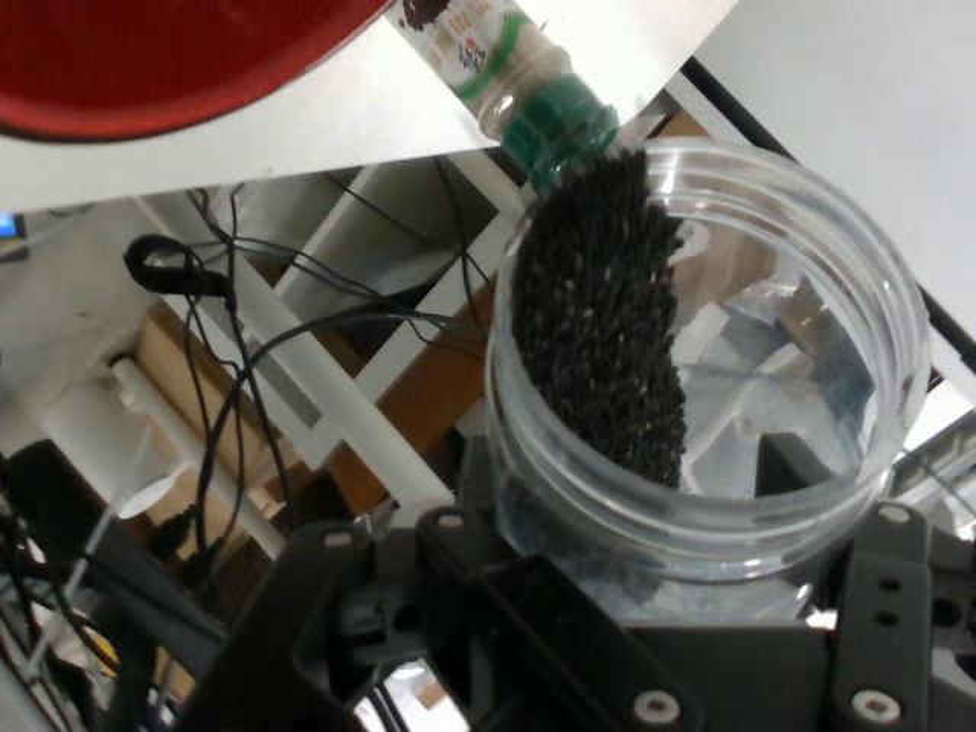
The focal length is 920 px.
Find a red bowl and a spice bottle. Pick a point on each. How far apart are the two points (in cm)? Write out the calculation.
Red bowl: at (93, 69), depth ≈ 19.0 cm
Spice bottle: at (510, 75), depth ≈ 29.9 cm
Offset across the image ≈ 9.3 cm
Depth offset = 29.9 − 19.0 = 10.9 cm
Straight-line distance = √(offset across the image² + depth offset²) = √(9.3² + 10.9²) = 14.3 cm
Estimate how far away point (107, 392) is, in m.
1.763
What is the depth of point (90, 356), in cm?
164.3
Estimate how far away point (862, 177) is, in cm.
83.2
